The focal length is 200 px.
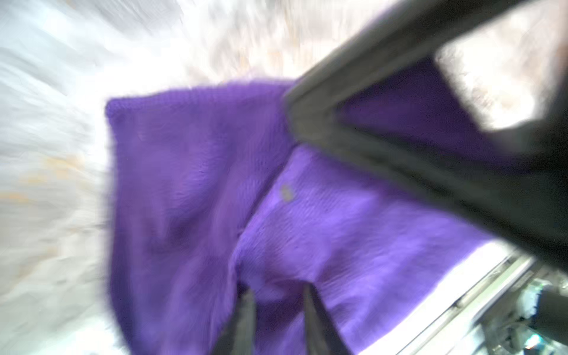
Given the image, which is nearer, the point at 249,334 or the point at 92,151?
the point at 249,334

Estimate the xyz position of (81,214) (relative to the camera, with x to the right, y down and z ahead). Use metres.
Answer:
(-0.115, 0.017, 0.116)

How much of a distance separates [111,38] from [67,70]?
0.03 meters

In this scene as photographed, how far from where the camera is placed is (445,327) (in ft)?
0.75

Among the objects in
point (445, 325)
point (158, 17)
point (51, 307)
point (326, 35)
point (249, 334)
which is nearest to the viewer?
point (249, 334)

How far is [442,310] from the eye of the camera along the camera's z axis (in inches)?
8.92

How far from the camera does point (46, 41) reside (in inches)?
4.41

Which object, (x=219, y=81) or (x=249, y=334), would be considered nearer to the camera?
(x=249, y=334)

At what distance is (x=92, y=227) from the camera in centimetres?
11.7

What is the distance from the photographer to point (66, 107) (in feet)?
0.38

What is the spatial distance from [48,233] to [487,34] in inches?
19.30

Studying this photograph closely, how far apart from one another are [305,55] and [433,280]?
17.2cm

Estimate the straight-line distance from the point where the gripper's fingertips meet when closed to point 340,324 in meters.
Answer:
0.04

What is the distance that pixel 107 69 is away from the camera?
122 millimetres

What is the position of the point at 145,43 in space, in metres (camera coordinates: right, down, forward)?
(-0.086, -0.085, 0.129)

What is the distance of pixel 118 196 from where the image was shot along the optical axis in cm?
12.2

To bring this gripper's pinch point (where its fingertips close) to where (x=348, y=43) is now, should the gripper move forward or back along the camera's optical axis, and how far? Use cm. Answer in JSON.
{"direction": "back", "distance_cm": 4.5}

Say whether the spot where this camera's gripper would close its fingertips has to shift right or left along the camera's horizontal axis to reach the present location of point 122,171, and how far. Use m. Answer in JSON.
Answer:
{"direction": "left", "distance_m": 0.094}

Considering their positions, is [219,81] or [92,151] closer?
[92,151]

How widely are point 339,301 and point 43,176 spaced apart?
171 millimetres

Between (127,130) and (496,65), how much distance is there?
44.2cm

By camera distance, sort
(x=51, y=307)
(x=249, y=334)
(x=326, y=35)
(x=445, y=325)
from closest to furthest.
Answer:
1. (x=249, y=334)
2. (x=51, y=307)
3. (x=326, y=35)
4. (x=445, y=325)

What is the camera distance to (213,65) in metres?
0.14

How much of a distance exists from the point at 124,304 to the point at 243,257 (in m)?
0.09

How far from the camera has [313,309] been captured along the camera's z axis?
7.6 cm

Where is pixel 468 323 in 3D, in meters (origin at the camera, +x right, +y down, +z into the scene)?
(0.231, 0.159, 0.241)

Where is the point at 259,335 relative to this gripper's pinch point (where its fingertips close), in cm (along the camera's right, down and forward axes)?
(-0.8, 1.7, 0.0)
